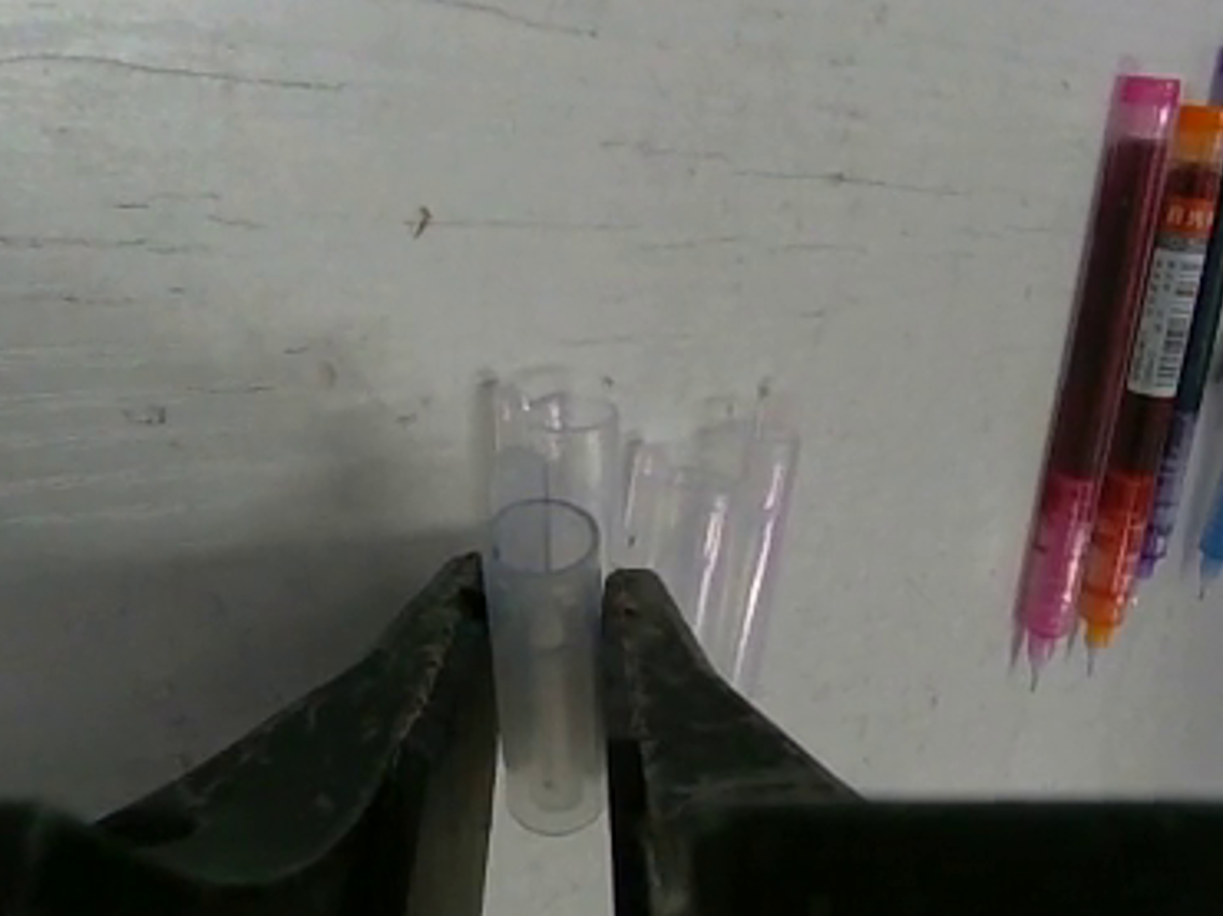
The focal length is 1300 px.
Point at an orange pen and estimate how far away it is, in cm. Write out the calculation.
Position in the image: (1201, 124)
Edges: (1092, 663), (1208, 106)
Span in the image = √((1208 - 1092)² + (663 - 106)²) = 569 px
Physical span ≈ 12.1 cm
Depth = focal length · physical span / span in the image = 1300 · 12.1 / 569 = 27.6 cm
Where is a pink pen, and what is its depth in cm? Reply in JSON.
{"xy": [1135, 157], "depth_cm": 23.6}
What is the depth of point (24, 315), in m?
0.111
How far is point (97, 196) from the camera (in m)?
0.112
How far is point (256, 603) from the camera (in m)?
0.135
